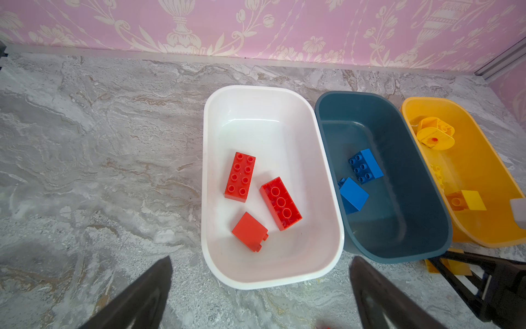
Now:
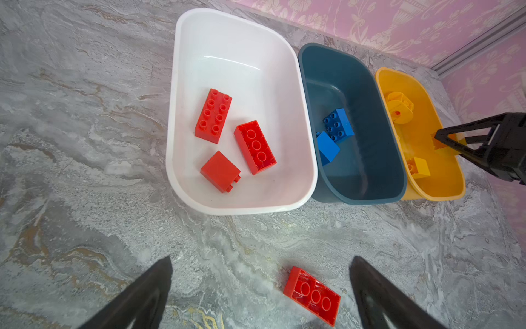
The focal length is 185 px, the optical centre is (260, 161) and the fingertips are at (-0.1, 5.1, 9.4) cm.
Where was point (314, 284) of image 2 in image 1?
out of view
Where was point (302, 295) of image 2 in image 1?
out of view
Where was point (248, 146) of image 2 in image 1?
[273, 204]
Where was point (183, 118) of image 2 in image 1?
[213, 182]
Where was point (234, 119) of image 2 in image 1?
[259, 174]
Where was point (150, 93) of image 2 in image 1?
[186, 163]
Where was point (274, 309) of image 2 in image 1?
out of view
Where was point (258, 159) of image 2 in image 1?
[283, 216]
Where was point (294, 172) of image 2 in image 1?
[320, 225]
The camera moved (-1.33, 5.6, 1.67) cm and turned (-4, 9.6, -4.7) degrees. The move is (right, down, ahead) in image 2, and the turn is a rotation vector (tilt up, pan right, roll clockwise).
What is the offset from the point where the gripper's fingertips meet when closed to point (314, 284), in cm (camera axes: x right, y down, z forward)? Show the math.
Match in image 1: out of view, so can't triangulate
Depth ~ 22.3 cm
Right of the camera ~ 6.5 cm
Down from the camera ~ 13.9 cm
From the fingertips = (right, down, depth) - fingertips = (6.5, 13.9, 22.3) - (-0.1, 5.1, 9.4) = (6.6, 8.8, 12.9) cm
Between the fingers? no
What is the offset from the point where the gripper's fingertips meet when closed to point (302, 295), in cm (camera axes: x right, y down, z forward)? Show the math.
Match in image 1: out of view, so can't triangulate
Depth ~ 21.3 cm
Right of the camera ~ 4.8 cm
Down from the camera ~ 14.4 cm
From the fingertips = (right, down, depth) - fingertips = (4.8, 14.4, 21.3) - (-0.1, 5.1, 9.4) = (4.9, 9.3, 11.9) cm
Between the fingers? no
